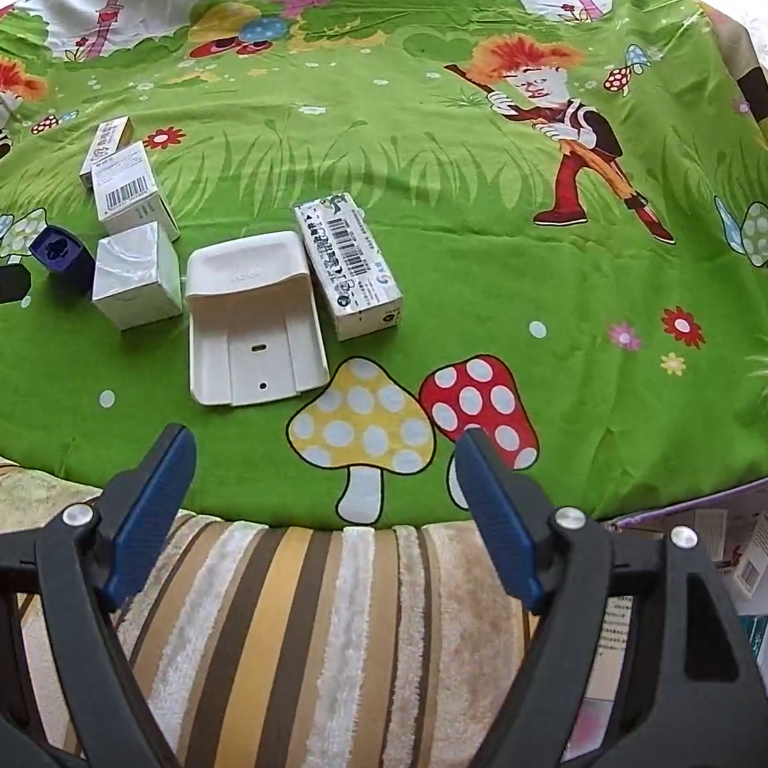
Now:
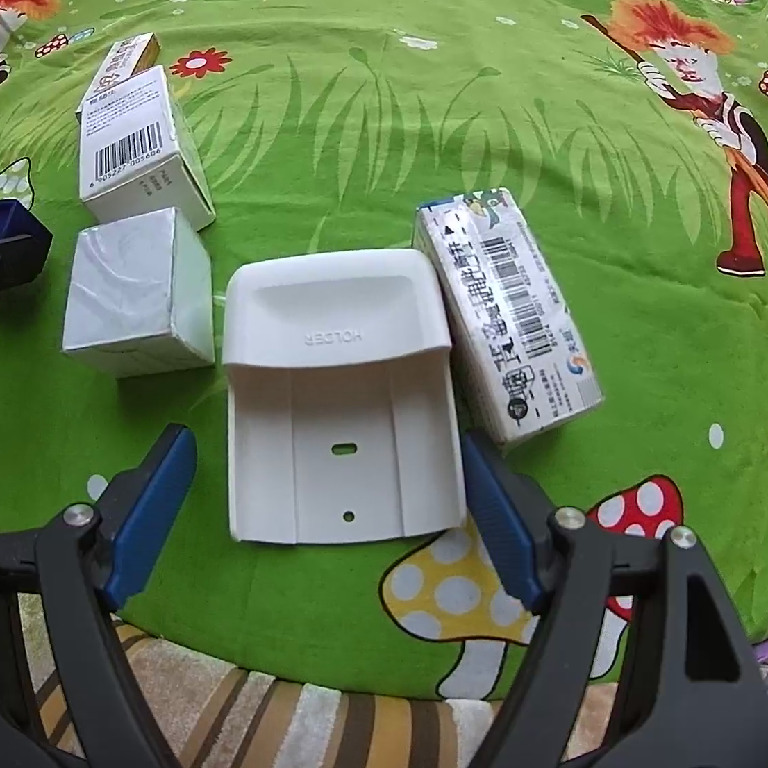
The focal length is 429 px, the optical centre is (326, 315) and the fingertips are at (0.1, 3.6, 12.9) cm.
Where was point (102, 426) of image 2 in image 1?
[111, 360]
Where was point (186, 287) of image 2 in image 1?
[165, 266]
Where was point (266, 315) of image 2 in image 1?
[208, 270]
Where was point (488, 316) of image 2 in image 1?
[328, 257]
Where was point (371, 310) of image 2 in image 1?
[265, 261]
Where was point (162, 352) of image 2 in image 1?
[152, 300]
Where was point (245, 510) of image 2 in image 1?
[200, 385]
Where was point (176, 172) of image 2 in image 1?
[156, 203]
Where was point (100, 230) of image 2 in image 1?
[111, 238]
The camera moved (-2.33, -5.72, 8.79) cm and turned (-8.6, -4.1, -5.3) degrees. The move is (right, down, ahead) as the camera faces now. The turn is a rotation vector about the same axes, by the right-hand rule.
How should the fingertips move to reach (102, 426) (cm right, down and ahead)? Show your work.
Same point in image 1: (111, 360)
Lens distortion: large, but it mostly cancels out here
Without the rotation = (111, 360) rotated by (8.6, 4.1, 5.3) degrees = (148, 277)
Disparity in y = 277 − 426 = -149 px
Pixels from centre = 277 − 315 = -38 px
Depth = (focal length × move down − pixels from centre × move ahead) / disparity = (429 × (-5.72) − (-38) × 8.79) / (-149) = (-2453.88 − (-334.02)) / (-149) = -2119.86 / (-149) = 14.2 cm
Right of the camera ≈ -8.5 cm
Down from the camera ≈ 4.2 cm
From the fingertips = (right, down, depth) − fingertips = (-8.5, 4.2, 14.2) − (0.1, 3.6, 12.9) = (-8.6, 0.6, 1.3) cm
If I closed now, would that point be between the fingertips? no
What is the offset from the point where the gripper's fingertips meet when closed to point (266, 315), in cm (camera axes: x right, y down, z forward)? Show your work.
Same point in image 1: (208, 270)
Lens distortion: small
Without the rotation = (208, 270) rotated by (8.6, 4.1, 5.3) degrees = (245, 195)
Disparity in y = 195 − 315 = -120 px
Pixels from centre = 195 − 315 = -120 px
Depth = (focal length × move down − pixels from centre × move ahead) / disparity = (429 × (-5.72) − (-120) × 8.79) / (-120) = (-2453.88 − (-1054.8)) / (-120) = -1399.08 / (-120) = 11.7 cm
Right of the camera = (x − centre x) × depth / focal length = (266 − 326) × 11.7 / 429 = -1.6 cm
Down from the camera = (y − centre y) × depth / focal length = (315 − 315) × 11.7 / 429 = 0.0 cm
From the fingertips = (right, down, depth) − fingertips = (-1.6, 0.0, 11.7) − (0.1, 3.6, 12.9) = (-1.7, -3.6, -1.2) cm
If I closed now, would that point be between the fingertips? no
